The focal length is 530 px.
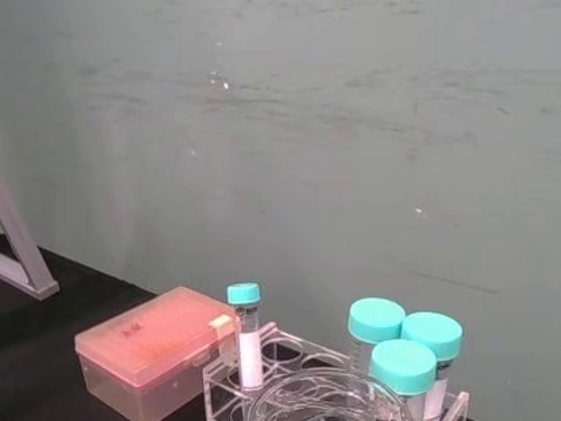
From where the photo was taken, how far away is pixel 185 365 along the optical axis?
0.405 m

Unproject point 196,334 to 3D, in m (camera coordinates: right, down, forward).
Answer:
(-0.068, 0.100, 0.419)

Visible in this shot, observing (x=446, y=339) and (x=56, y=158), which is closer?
(x=446, y=339)

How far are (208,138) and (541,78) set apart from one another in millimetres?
501

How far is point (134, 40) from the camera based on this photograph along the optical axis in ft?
2.987

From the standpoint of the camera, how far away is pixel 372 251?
2.421 ft

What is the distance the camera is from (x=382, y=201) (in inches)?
27.87

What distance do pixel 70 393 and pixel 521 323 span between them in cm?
51.7

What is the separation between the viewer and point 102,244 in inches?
45.72

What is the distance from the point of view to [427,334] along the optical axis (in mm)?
289

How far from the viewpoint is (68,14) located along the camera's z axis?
99.7 cm

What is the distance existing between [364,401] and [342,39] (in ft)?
1.973

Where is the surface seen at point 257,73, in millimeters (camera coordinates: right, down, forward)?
(-32, -195, 774)

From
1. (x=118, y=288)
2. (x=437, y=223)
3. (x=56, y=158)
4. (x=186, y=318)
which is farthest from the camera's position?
(x=56, y=158)

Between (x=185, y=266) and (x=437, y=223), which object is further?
(x=185, y=266)

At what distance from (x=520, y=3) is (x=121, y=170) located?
751 mm

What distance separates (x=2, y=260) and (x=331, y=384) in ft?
2.058

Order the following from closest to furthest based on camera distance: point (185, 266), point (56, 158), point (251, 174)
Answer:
point (251, 174), point (185, 266), point (56, 158)

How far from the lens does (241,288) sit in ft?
1.130

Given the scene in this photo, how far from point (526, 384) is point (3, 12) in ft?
3.894

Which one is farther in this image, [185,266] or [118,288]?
[185,266]

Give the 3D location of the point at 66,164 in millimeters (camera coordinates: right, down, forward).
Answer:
(-462, -98, 1153)

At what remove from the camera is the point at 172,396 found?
1.315 feet
